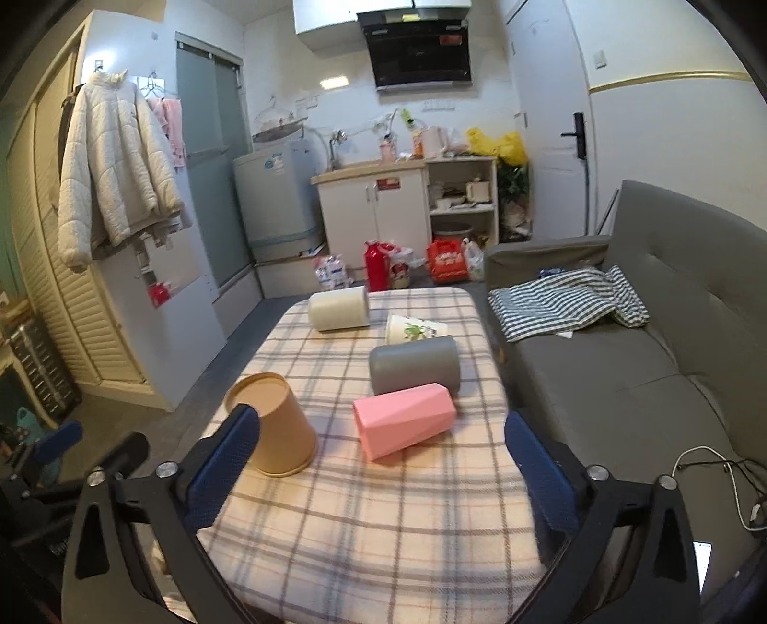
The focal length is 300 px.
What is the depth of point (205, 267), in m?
1.46
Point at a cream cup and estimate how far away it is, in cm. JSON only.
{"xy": [339, 307], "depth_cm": 49.3}
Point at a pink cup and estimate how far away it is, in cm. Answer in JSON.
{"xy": [405, 425], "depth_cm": 26.6}
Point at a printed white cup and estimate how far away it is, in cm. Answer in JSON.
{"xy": [415, 329], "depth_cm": 39.0}
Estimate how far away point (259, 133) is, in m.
1.86
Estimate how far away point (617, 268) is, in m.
0.80
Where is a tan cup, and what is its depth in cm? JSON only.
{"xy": [273, 423], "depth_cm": 25.0}
